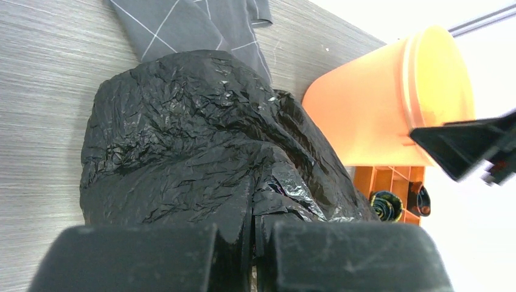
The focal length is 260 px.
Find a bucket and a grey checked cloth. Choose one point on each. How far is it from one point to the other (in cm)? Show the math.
Bucket: at (400, 90), depth ≈ 37.0 cm
Grey checked cloth: at (171, 25), depth ≈ 38.3 cm
Gap in the image plane ≈ 34.4 cm
Depth gap = 38.3 − 37.0 = 1.3 cm
Total distance = √(gap in the image plane² + depth gap²) = √(34.4² + 1.3²) = 34.4 cm
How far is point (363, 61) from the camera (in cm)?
45.6
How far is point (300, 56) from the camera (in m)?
0.59
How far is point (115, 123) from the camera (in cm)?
24.5
